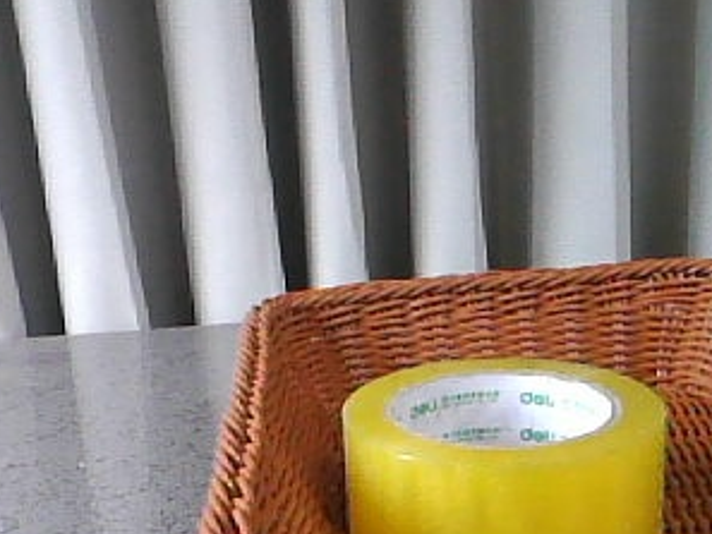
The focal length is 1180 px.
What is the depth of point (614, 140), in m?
0.74
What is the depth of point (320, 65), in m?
0.73
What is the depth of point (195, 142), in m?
0.75
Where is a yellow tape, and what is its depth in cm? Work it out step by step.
Location: (502, 475)
Opposite edges: (348, 481), (662, 481)
Size in the image = 662 - 348 = 314 px
Physical size ~ 10.2 cm
Depth = focal length * physical size / size in the image = 1180 * 10.2 / 314 = 38.3 cm
